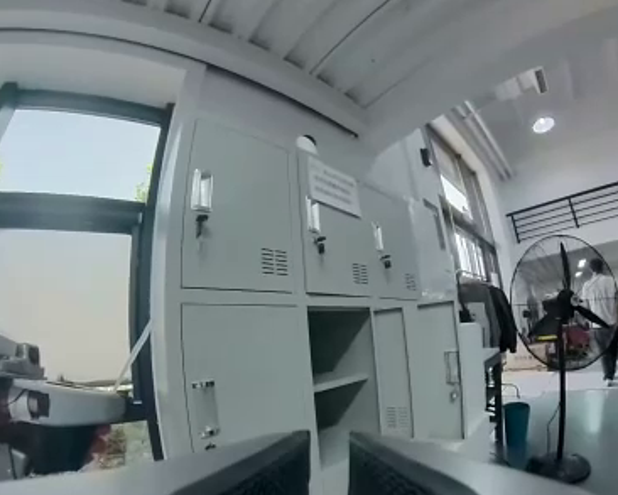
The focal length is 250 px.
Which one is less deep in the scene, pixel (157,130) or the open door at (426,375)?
open door at (426,375)
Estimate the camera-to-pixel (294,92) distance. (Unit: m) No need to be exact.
1.5
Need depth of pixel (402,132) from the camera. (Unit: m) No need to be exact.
1.8
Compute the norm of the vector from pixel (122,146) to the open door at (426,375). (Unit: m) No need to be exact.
1.7
